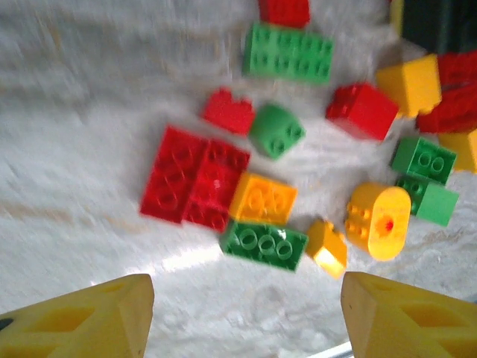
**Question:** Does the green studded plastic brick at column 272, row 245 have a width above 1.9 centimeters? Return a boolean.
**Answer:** true

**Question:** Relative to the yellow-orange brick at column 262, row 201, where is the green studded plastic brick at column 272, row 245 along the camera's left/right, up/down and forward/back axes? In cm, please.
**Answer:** right by 0.9, down by 3.6 and forward by 1.5

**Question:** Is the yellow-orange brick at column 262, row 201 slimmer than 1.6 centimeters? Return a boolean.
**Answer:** false

